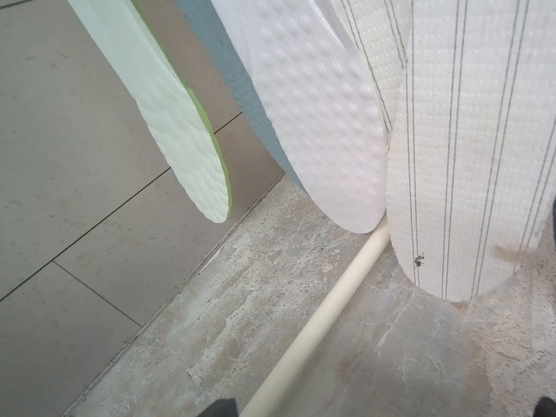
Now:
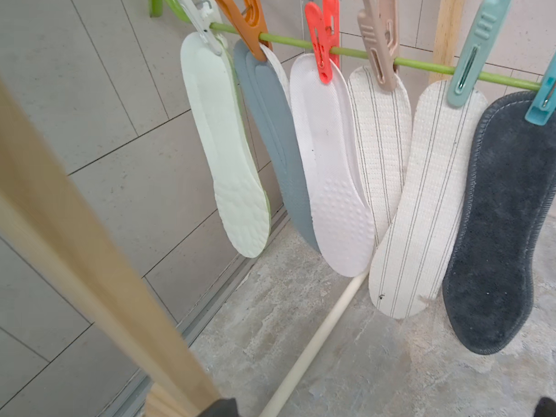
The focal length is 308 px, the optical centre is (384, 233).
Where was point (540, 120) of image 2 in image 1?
out of view
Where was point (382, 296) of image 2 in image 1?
[420, 260]
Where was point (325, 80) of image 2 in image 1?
out of view
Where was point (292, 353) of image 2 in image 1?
[265, 374]
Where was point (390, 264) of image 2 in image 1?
[422, 181]
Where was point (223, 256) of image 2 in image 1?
[191, 227]
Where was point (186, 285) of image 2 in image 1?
[129, 271]
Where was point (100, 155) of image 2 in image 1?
out of view
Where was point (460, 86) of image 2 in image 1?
out of view
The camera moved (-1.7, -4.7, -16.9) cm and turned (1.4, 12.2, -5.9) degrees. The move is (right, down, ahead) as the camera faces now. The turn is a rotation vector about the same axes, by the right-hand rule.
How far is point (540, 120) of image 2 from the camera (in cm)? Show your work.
In image 1: out of view, so can't triangulate
Estimated depth: about 17.6 cm
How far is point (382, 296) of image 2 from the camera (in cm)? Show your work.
In image 1: (420, 260)
Lens distortion: small
Without the rotation = (420, 260) rotated by (-1.4, -12.2, 5.9) degrees = (351, 268)
Parallax in x = 351 - 382 = -31 px
Pixels from centre = 351 - 384 = -33 px
Depth = (focal length * move right - pixels from centre * move ahead) / parallax = (308 * (-1.7) - (-33) * (-16.9)) / (-31) = (-523.6 - 557.7) / (-31) = -1081.3 / (-31) = 34.9 cm
